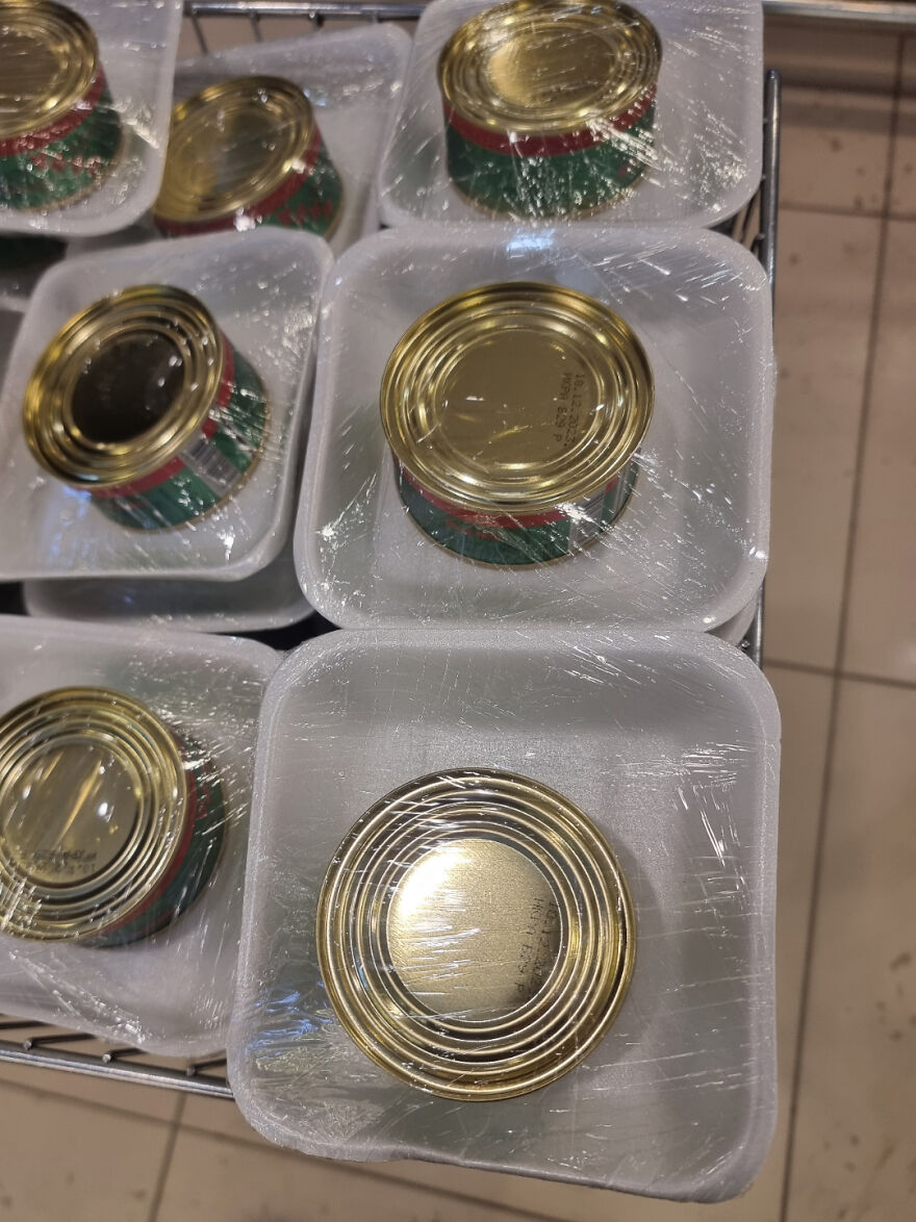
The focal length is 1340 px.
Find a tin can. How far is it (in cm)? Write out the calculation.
Location: (476, 935)
Opposite edges: (449, 773), (502, 1096)
Size in pixels = √((502 - 449)² + (1096 - 773)²) = 327 px
True size ≈ 8.5 cm
Depth = focal length · true size / size in pixels = 1340 · 8.5 / 327 = 34.8 cm
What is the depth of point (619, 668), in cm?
37.1
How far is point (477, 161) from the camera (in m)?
0.420
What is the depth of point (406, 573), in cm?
39.3
